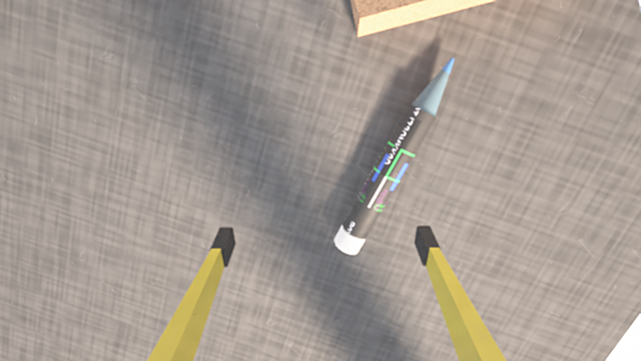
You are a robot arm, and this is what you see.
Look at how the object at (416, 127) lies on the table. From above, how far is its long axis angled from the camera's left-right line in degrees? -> 64°
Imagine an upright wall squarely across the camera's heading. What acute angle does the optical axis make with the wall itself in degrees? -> 16°
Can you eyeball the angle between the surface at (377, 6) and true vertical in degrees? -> 38°
